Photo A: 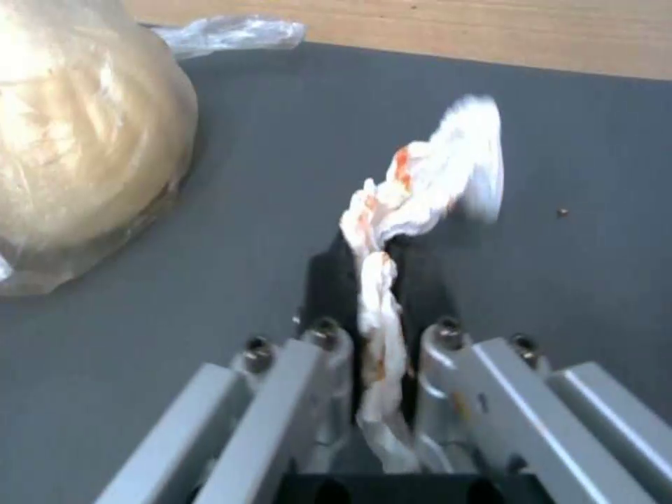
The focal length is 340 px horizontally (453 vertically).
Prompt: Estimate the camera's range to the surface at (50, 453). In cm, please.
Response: 9.9cm

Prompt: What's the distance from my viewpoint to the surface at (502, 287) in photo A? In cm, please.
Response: 12.6cm

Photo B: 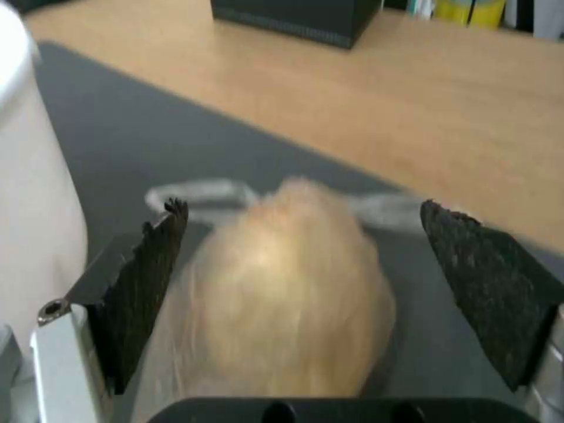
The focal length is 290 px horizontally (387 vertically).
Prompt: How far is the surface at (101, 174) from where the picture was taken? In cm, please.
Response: 22.5cm

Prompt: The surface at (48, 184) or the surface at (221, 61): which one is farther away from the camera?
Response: the surface at (221, 61)

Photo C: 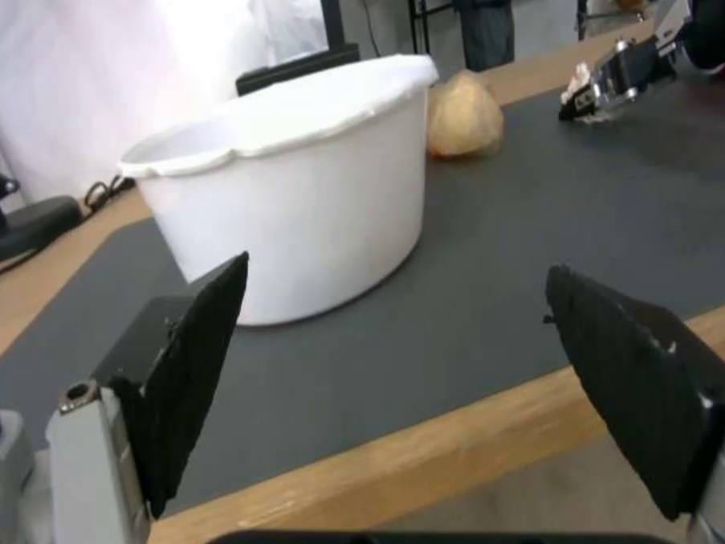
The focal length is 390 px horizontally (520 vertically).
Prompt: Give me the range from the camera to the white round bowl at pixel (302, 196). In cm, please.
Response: 20.5cm

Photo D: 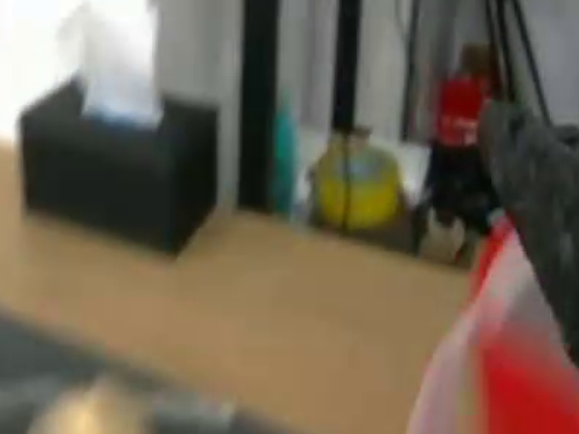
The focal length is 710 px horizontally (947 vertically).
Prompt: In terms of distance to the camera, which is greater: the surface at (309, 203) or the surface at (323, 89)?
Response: the surface at (323, 89)

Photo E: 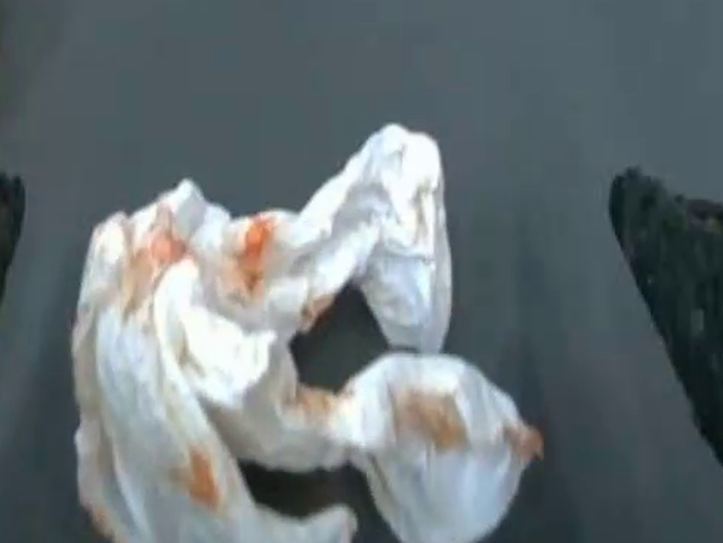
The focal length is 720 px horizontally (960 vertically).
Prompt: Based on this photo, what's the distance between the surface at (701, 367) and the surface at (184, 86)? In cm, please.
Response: 11.2cm

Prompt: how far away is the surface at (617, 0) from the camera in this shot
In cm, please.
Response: 21.4cm

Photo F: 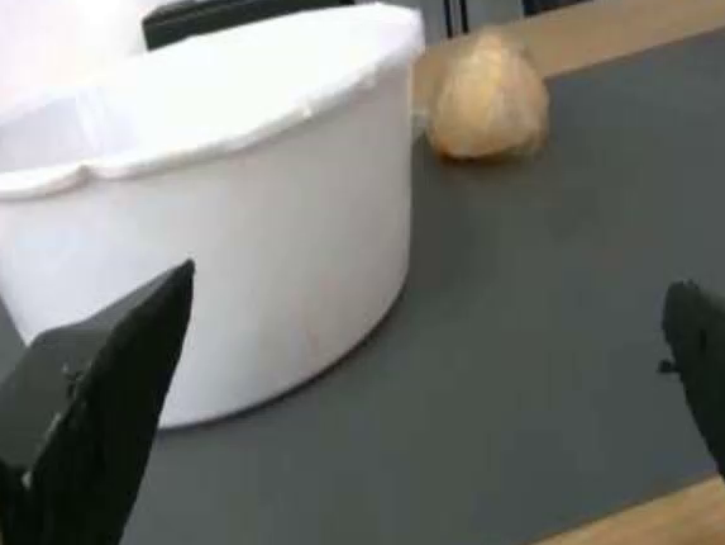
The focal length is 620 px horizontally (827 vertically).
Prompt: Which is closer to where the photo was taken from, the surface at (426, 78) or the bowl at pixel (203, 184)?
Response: the bowl at pixel (203, 184)

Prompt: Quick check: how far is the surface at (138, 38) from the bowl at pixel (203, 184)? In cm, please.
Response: 60.8cm

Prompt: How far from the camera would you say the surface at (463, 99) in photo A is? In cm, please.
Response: 18.1cm

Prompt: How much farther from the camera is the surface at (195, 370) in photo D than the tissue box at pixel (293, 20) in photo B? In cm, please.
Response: 29.8cm

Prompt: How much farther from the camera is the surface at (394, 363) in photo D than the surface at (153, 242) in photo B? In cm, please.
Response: 58.3cm

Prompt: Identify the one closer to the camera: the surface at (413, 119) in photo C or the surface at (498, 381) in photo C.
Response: the surface at (498, 381) in photo C

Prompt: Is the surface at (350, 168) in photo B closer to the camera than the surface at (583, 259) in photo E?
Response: no

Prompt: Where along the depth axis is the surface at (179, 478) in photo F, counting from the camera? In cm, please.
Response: 22.8cm

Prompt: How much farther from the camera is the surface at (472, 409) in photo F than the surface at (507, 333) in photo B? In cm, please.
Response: 14.3cm

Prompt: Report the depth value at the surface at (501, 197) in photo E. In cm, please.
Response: 16.8cm

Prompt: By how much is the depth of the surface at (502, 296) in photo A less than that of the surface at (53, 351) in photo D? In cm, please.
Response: 51.1cm

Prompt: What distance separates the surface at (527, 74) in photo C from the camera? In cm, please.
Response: 65.0cm

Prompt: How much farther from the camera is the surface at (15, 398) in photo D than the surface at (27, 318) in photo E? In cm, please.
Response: 45.7cm

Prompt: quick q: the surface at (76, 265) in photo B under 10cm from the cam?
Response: no

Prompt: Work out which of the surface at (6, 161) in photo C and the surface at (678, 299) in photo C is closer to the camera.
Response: the surface at (678, 299) in photo C

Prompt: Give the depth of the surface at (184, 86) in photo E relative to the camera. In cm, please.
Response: 16.4cm

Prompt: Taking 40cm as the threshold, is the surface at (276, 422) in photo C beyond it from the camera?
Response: no

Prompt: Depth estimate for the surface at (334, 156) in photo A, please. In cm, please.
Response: 16.0cm

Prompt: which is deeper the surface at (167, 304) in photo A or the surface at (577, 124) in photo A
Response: the surface at (577, 124) in photo A

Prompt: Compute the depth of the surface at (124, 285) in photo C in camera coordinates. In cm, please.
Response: 35.3cm

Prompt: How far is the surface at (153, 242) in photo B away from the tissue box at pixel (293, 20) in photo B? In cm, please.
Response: 31.2cm

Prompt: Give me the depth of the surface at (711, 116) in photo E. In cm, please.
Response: 19.7cm

